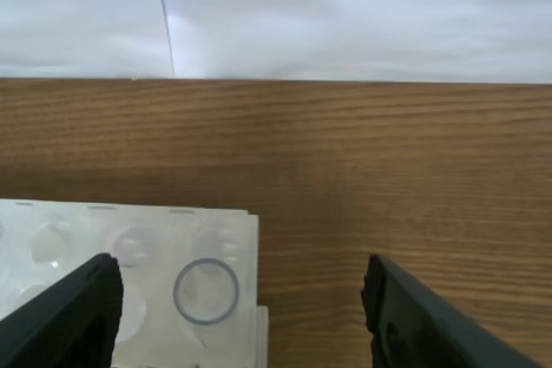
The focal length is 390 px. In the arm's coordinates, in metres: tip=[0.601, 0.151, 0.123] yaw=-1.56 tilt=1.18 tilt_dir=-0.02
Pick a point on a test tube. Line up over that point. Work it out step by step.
Test tube: at (205, 290)
Going straight down, the gripper lands at: (244, 310)
Error right in the image ≈ -0.014 m
Error up in the image ≈ 0.006 m
Image right, in the arm's axes = (cos(yaw), sin(yaw)) = (cos(-1.56), sin(-1.56)) = (0.011, -1.000)
Image up, in the arm's axes = (-sin(yaw), cos(yaw)) = (1.000, 0.011)
Move = error right * image right + error up * image up = -0.014 * (0.011, -1.000) + 0.006 * (1.000, 0.011) = (0.006, 0.014) m
Goal = tip + move = (0.601, 0.151) + (0.006, 0.014) = (0.607, 0.165) m
Length of the move = sqrt(0.006^2 + 0.014^2) = 0.015 m
Lined up before moving (within 0.02 m)? 0.015 < 0.02, so yes
